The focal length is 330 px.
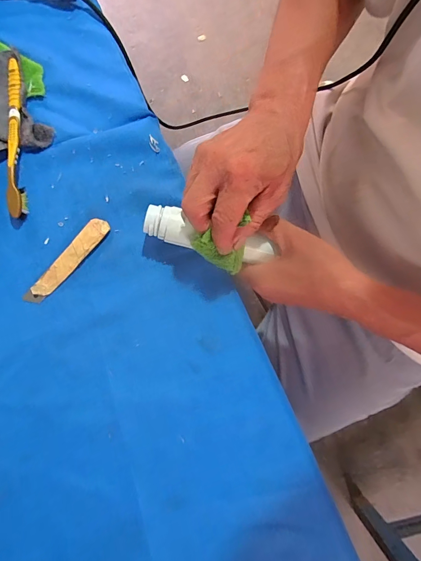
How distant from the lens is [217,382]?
0.329 meters

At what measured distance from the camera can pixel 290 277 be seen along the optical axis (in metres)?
0.302

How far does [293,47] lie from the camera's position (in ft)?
0.909

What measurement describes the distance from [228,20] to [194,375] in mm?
1194

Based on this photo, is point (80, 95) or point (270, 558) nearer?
point (270, 558)

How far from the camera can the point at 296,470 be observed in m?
0.321

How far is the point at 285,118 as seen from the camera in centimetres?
26.4

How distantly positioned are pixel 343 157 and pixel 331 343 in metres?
0.219

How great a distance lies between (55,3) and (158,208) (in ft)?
0.997

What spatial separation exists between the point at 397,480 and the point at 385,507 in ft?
0.248

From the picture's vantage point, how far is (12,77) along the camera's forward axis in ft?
1.116

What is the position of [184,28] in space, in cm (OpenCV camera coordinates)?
(-8.6, -84.3, 103.8)

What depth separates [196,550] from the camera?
31.2 centimetres

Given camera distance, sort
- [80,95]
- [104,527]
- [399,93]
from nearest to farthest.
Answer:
1. [399,93]
2. [104,527]
3. [80,95]

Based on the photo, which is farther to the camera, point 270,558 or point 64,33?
point 64,33

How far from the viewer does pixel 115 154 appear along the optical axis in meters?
0.346

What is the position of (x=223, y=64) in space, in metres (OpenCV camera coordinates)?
(0.041, -0.703, 1.025)

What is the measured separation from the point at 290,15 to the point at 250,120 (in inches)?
4.59

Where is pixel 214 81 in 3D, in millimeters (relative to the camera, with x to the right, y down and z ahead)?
(13, -649, 1026)

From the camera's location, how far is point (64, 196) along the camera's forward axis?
13.42 inches

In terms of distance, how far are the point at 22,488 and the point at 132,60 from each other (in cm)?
115.9

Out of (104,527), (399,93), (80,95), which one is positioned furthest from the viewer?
(80,95)
